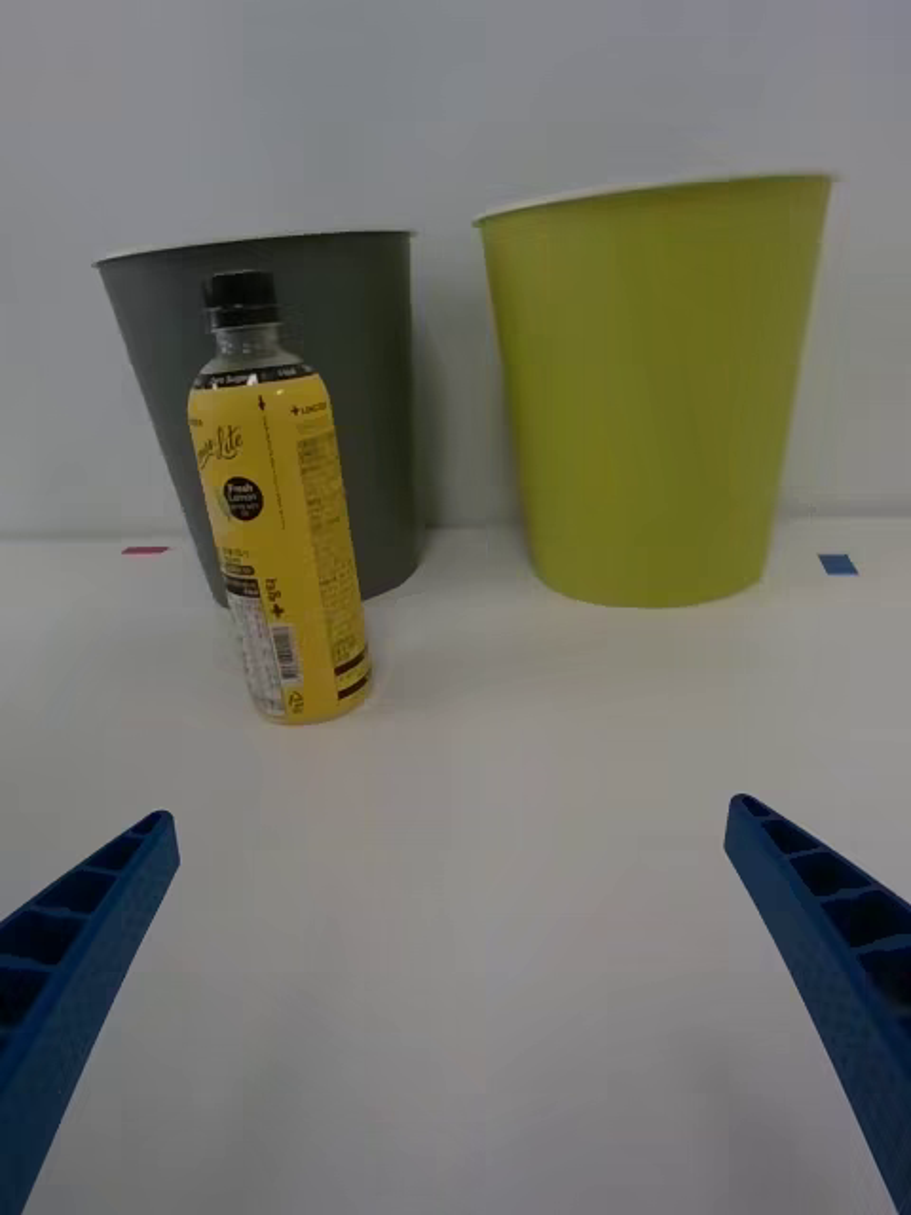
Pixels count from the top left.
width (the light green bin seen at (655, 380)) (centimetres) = 17.2
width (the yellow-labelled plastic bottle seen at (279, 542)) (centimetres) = 6.2
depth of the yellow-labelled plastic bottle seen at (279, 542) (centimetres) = 32.7
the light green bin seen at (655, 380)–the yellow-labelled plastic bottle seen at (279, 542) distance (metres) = 0.215
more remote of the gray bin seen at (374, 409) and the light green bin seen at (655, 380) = gray bin
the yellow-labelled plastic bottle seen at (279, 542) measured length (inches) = 8.0
